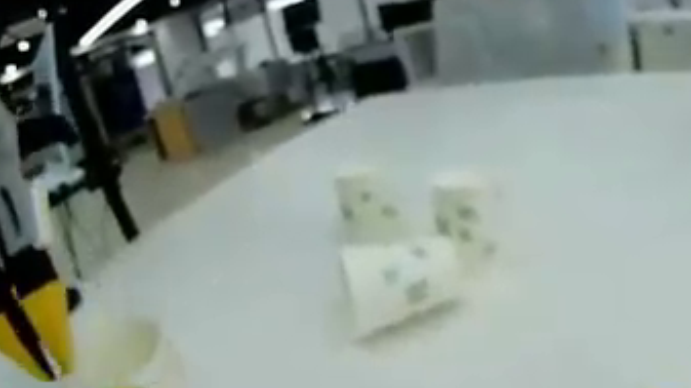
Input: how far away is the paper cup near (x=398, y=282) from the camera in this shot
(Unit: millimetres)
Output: 297 millimetres
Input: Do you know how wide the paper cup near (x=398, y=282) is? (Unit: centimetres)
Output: 5.5 centimetres
